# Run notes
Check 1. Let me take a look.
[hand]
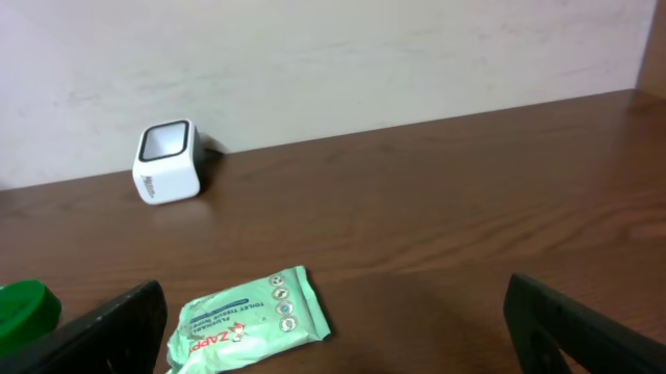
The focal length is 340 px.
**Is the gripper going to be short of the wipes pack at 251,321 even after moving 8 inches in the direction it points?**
no

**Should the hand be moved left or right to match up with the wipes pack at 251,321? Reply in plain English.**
Aligning the TCP with the wipes pack at 251,321 requires a shift to the left.

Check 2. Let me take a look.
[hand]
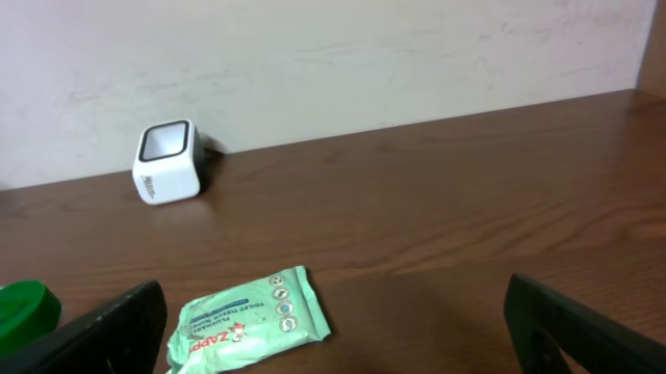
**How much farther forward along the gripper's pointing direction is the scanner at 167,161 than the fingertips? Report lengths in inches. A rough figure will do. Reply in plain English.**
For the fingertips to be even with the scanner at 167,161, the arm must advance 14 inches.

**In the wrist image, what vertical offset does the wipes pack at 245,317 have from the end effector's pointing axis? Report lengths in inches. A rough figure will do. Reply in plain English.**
In the gripper frame, the vertical correction needed to align with the wipes pack at 245,317 is 5 inches down.

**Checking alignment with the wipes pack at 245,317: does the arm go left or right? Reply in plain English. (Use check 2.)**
To reach the wipes pack at 245,317, the hand has to go left.

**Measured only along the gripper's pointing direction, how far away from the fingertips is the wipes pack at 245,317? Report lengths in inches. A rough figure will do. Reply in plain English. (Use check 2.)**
For the fingertips to be even with the wipes pack at 245,317, the arm must advance 5 inches.

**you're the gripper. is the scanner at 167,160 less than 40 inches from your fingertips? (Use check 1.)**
yes

